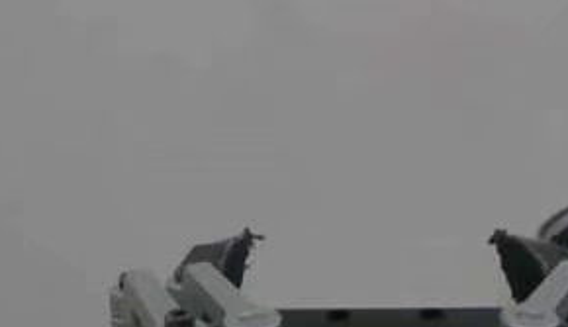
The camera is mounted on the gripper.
### Find the distance between the spot at (377, 230) and the camera.
69.2 cm

### Give me the depth of the spot at (555, 75).
66.9 cm

### Not the pixel distance, the real one: how far is the spot at (525, 59) from the spot at (512, 222)?
17.6 cm

